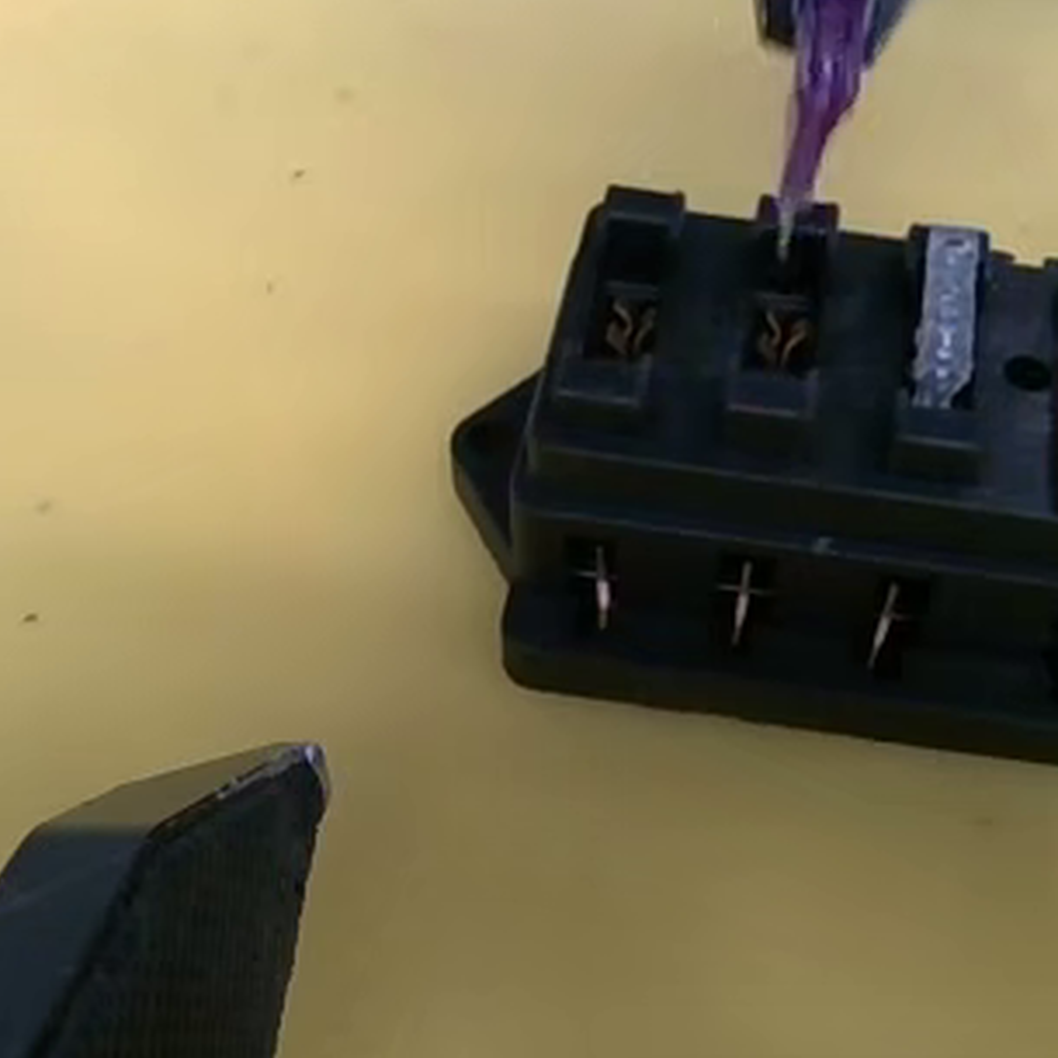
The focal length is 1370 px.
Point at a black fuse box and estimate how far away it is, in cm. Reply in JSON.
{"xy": [733, 508], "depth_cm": 12.4}
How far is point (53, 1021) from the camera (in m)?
0.063
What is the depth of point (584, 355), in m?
0.129
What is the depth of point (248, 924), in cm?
8.7
